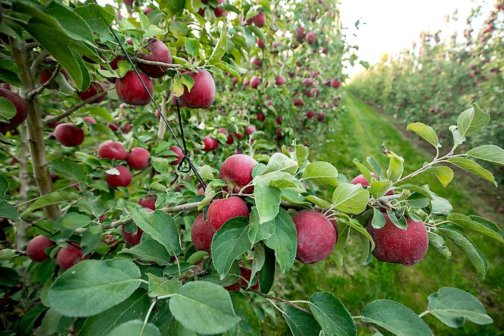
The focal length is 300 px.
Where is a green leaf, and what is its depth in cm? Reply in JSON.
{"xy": [93, 286], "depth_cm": 29.7}
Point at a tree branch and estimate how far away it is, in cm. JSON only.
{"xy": [75, 108], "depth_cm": 62.9}
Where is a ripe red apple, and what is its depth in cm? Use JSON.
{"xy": [399, 242], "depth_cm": 43.4}
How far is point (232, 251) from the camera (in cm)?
36.9
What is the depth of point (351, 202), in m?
0.385
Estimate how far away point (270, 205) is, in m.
0.341
